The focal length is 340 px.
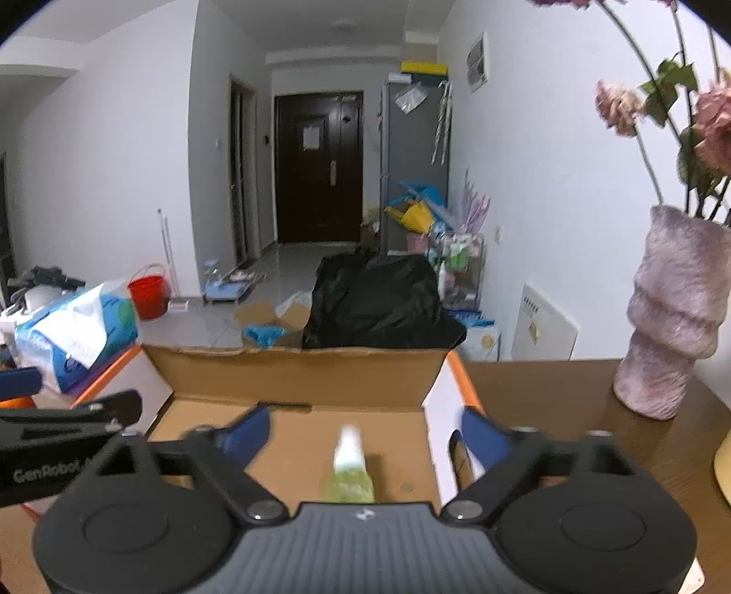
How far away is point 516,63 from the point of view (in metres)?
1.062

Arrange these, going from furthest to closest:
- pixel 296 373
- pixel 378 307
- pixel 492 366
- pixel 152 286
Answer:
1. pixel 152 286
2. pixel 378 307
3. pixel 492 366
4. pixel 296 373

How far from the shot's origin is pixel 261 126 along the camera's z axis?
3473 mm

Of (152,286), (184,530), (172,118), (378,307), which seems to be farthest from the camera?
(152,286)

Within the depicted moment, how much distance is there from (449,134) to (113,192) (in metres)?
2.827

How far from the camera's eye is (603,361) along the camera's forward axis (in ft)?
1.401

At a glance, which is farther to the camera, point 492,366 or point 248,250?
point 248,250

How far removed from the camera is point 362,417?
331 millimetres

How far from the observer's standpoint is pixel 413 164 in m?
2.533

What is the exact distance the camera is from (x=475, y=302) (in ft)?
6.163

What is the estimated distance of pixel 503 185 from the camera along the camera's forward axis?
1458 millimetres

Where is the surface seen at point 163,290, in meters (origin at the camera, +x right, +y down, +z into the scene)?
(-1.668, -0.328, 2.436)

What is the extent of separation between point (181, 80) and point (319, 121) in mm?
2347

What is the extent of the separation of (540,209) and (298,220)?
376.3 cm

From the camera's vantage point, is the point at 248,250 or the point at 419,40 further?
the point at 248,250

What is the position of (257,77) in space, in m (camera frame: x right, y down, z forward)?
(-1.299, -3.012, 3.076)

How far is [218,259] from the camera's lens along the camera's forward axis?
111.90 inches

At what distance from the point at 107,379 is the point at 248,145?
12.763 ft

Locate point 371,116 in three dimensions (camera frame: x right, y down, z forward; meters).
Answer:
(0.066, -2.755, 3.766)

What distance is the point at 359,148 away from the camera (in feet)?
13.013

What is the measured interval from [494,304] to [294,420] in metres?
1.527

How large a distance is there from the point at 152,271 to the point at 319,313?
201.1cm
